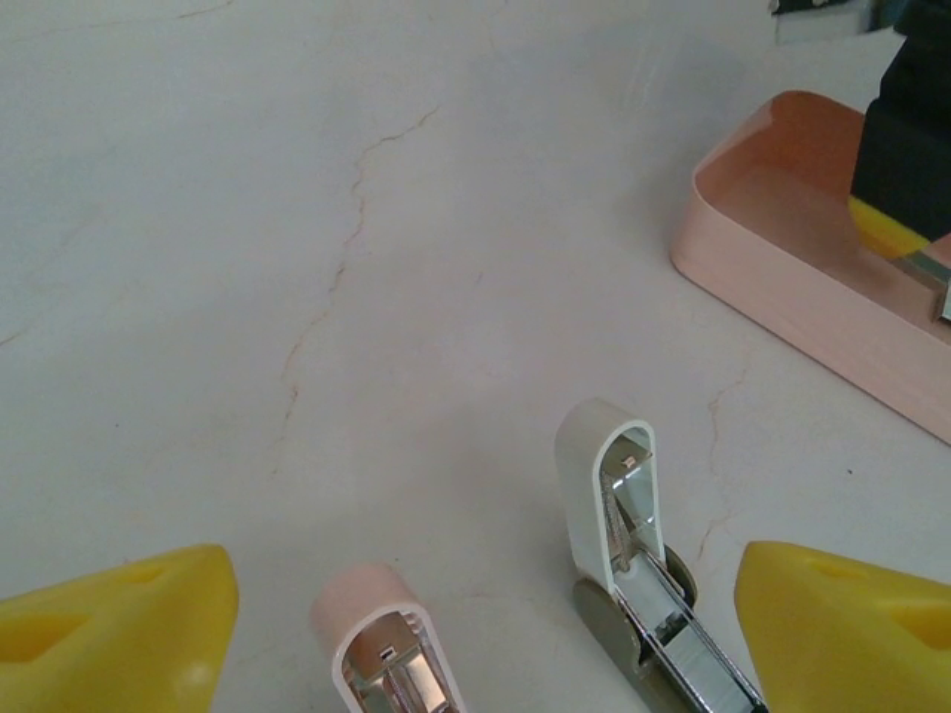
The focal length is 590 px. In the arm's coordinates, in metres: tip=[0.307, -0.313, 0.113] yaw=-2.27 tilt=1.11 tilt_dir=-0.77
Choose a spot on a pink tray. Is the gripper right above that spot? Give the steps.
Pink tray: at (791, 181)
Spot straight below the gripper: (443, 674)
Gap right in the image ≈ 0.186 m
Gap up in the image ≈ 0.244 m
Image right, in the arm's axes = (cos(yaw), sin(yaw)) = (cos(-2.27), sin(-2.27)) = (-0.644, -0.765)
Image up, in the arm's axes = (-sin(yaw), cos(yaw)) = (0.765, -0.644)
Move = gap right × image right + gap up × image up = 0.186 × (-0.644, -0.765) + 0.244 × (0.765, -0.644) = (0.067, -0.299) m
Target = tip + move = (0.307, -0.313) + (0.067, -0.299) = (0.374, -0.612) m
Length of the move = √(0.067² + (-0.299)²) = 0.306 m
Lined up (within 0.02 m)? 0.306 ≥ 0.02, so no
